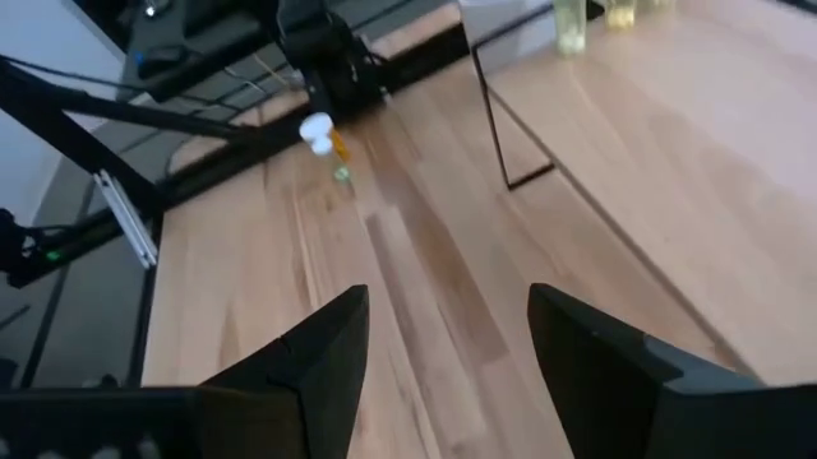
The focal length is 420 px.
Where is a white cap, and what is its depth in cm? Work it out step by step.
Pixel: (315, 126)
Edges: (299, 132), (331, 120)
Size in the image = √((331 − 299)² + (132 − 120)²) = 34 px
True size ≈ 4.7 cm
Depth = focal length × true size ÷ size in the image = 420 × 4.7 ÷ 34 = 58.1 cm
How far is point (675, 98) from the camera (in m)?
0.274
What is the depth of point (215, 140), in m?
0.729
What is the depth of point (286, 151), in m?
0.662
